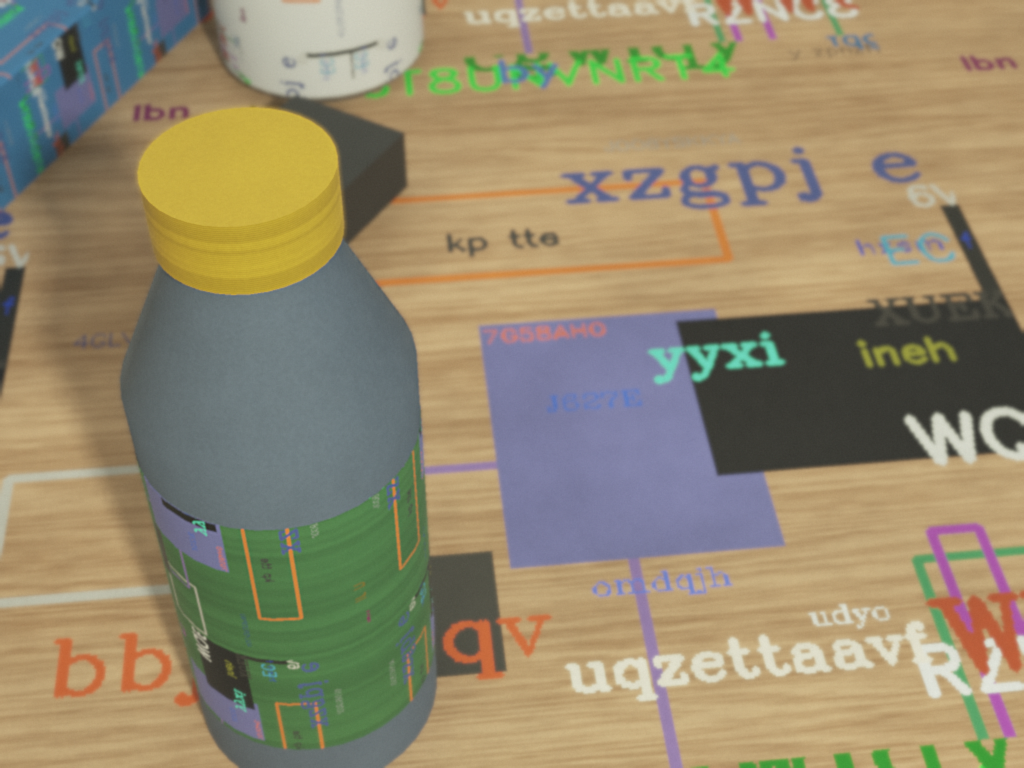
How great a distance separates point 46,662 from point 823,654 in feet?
0.556

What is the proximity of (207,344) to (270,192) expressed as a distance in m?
0.027

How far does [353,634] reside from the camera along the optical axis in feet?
0.902

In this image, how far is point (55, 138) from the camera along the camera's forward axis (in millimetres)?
454

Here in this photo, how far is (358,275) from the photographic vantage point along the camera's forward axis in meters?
0.244

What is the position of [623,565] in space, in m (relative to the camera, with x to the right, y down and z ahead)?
(0.026, 0.042, 0.348)

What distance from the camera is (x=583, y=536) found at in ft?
1.161

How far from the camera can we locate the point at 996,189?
1.469 feet

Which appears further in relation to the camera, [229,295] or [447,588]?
[447,588]

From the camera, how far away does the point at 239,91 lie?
0.484 meters

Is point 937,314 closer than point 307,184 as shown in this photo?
No

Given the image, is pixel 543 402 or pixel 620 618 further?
pixel 543 402

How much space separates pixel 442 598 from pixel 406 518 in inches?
3.03

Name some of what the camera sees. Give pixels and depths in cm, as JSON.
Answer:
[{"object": "bottle", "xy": [281, 449], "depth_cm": 23.8}]

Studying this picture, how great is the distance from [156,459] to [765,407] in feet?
0.605

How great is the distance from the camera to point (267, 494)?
0.243 meters

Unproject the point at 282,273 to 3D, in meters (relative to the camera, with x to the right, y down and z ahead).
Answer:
(-0.034, -0.016, 0.225)

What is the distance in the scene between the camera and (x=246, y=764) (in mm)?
307
